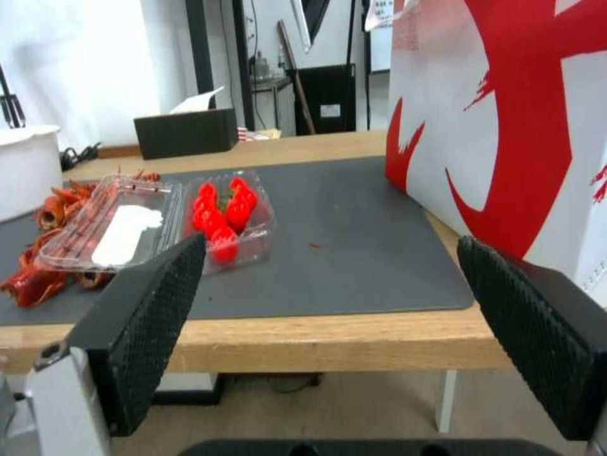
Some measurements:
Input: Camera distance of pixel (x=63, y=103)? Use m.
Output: 0.880 m
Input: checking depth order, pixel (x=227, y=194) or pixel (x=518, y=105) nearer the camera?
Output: pixel (x=518, y=105)
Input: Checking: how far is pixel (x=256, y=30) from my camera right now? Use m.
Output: 2.579 m
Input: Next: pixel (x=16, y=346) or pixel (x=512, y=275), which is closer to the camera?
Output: pixel (x=512, y=275)
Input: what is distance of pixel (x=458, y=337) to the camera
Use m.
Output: 0.221 m
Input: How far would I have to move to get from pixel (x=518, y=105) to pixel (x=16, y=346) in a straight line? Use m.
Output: 0.432 m
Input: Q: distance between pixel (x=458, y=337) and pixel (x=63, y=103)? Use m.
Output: 1.096 m
